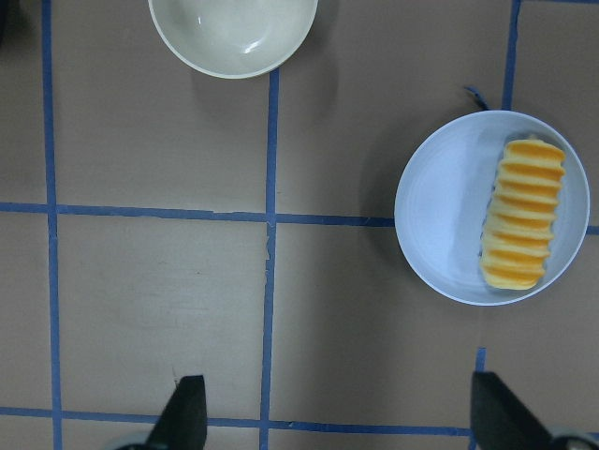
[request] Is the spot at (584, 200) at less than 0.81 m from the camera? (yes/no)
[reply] Yes.
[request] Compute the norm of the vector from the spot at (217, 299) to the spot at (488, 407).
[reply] The actual distance between the spot at (217, 299) and the spot at (488, 407) is close to 0.382 m.
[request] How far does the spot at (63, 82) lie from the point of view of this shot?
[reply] Relative to the camera, the spot at (63, 82) sits at a depth of 0.454 m.
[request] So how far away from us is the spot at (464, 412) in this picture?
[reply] The depth of the spot at (464, 412) is 0.497 m.
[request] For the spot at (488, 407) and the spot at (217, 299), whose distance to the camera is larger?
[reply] Of the spot at (488, 407) and the spot at (217, 299), the one sitting further away is the spot at (217, 299).
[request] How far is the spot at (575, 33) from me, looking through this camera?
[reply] Looking through the camera, the spot at (575, 33) is about 0.444 m away.
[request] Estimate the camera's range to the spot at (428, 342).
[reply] The spot at (428, 342) sits 0.487 m from the camera.
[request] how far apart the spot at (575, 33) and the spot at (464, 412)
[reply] The distance from the spot at (575, 33) to the spot at (464, 412) is 0.426 m.
